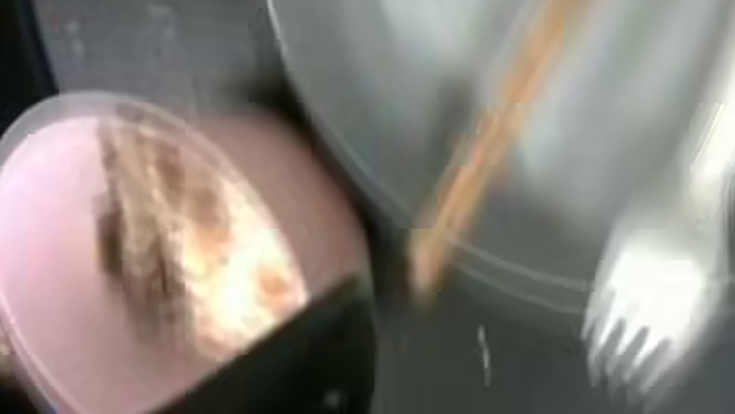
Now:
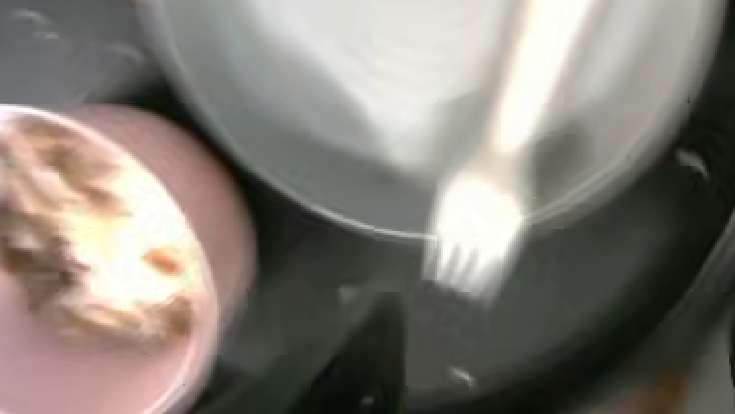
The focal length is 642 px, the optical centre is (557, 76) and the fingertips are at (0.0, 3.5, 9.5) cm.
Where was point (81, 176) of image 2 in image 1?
[187, 178]
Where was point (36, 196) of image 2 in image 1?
[141, 194]
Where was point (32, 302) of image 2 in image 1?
[130, 303]
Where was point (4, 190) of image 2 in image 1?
[110, 186]
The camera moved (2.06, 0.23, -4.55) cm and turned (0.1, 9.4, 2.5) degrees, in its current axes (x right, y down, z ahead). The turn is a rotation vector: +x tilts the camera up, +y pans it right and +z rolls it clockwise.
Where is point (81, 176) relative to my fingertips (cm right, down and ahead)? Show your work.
In image 1: (187, 178)
Lens distortion: small
With the camera's turn undone = (187, 178) rotated by (-0.1, -9.4, -2.5) degrees = (36, 212)
Disparity in x = 36 - 81 = -45 px
Pixels from centre = 36 - 557 = -521 px
Depth = (focal length × move right - pixels from centre × move ahead) / disparity = (642 × 2.06 - (-521) × (-4.55)) / (-45) = (1322.52 - 2370.55) / (-45) = -1048.03 / (-45) = 23.3 cm
Right of the camera ≈ -17.5 cm
Down from the camera ≈ 3.7 cm
Offset = (right, down, depth) - fingertips = (-17.5, 3.7, 23.3) - (0.0, 3.5, 9.5) = (-17.5, 0.2, 13.8) cm
If I closed now, would that point be between the fingertips? no
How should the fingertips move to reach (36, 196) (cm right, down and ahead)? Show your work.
In image 1: (141, 194)
Lens distortion: small
With the camera's turn undone = (141, 194) rotated by (-0.1, -9.4, -2.5) degrees = (-21, 234)
Disparity in x = -21 - 36 = -57 px
Pixels from centre = -21 - 557 = -578 px
Depth = (focal length × move right - pixels from centre × move ahead) / disparity = (642 × 2.06 - (-578) × (-4.55)) / (-57) = (1322.52 - 2629.9) / (-57) = -1307.38 / (-57) = 22.9 cm
Right of the camera ≈ -18.9 cm
Down from the camera ≈ 4.3 cm
Offset = (right, down, depth) - fingertips = (-18.9, 4.3, 22.9) - (0.0, 3.5, 9.5) = (-18.9, 0.8, 13.4) cm
If I closed now, would that point be between the fingertips? no
